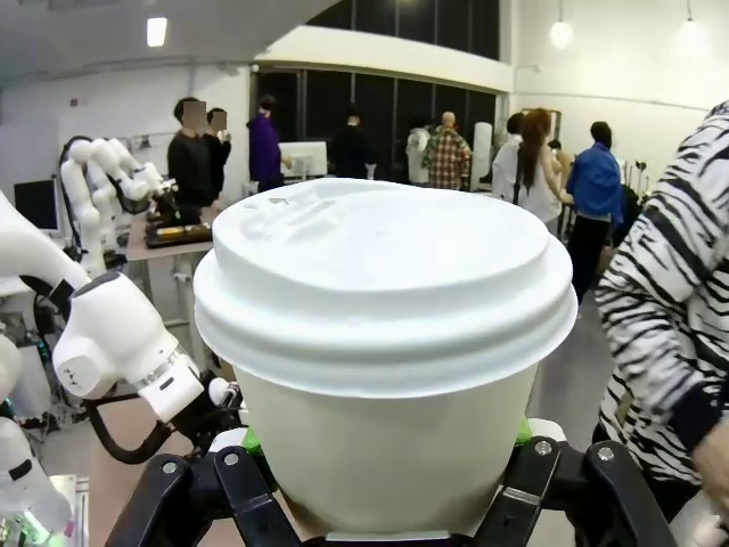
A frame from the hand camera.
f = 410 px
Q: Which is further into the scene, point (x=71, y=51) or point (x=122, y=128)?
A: point (x=122, y=128)
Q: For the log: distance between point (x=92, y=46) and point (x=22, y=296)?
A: 3.48 m
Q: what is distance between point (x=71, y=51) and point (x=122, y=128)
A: 1.81 m
